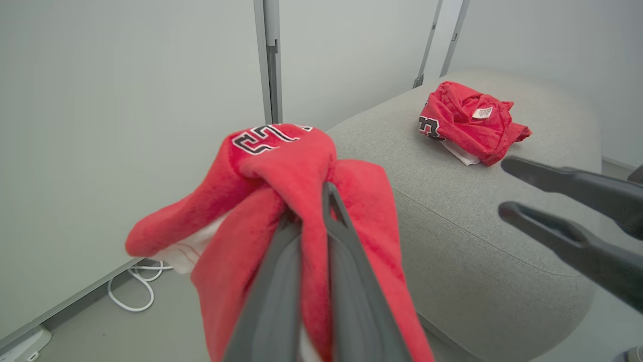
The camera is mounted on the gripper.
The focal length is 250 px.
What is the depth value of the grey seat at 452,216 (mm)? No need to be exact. 380mm
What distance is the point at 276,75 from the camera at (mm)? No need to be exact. 688mm
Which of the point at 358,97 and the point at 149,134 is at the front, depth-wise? the point at 149,134
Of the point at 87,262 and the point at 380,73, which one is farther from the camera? the point at 380,73
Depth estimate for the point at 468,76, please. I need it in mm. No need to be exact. 926mm
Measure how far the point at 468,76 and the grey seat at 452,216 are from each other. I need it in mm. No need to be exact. 788mm
